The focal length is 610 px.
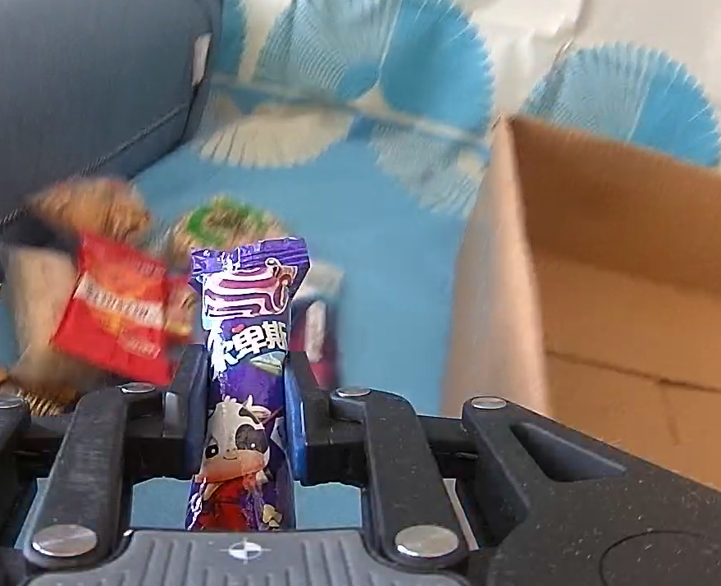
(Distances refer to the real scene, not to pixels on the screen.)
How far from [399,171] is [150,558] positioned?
1.939ft

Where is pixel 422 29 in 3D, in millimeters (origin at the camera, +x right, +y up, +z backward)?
(75, 284, -626)

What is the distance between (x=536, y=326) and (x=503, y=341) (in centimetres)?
2.9

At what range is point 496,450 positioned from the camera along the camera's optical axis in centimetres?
8.4

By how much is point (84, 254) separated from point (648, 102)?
60.6cm

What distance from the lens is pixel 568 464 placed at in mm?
84

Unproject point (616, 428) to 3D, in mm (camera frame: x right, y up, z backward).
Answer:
(153, -82, -334)

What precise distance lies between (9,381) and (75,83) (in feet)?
0.796

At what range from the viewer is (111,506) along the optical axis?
63 millimetres

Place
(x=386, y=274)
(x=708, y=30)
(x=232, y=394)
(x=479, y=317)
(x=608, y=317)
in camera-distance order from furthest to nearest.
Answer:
(x=708, y=30), (x=386, y=274), (x=608, y=317), (x=479, y=317), (x=232, y=394)

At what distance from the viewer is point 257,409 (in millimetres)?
125

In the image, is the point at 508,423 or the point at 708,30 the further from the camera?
the point at 708,30

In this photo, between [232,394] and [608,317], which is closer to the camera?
[232,394]

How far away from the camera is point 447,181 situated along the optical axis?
0.630 m

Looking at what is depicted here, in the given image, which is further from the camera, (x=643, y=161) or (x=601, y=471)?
(x=643, y=161)

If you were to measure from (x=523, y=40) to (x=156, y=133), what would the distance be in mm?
408

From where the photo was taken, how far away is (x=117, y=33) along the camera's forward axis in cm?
46.1

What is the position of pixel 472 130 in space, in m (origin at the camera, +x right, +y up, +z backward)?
(0.126, 0.174, -0.653)

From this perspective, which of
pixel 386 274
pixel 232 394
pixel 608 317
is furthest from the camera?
pixel 386 274

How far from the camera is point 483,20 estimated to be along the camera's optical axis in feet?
2.043

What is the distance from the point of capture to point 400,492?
0.072 meters

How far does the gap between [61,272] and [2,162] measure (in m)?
0.086

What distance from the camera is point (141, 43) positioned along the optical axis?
19.44 inches
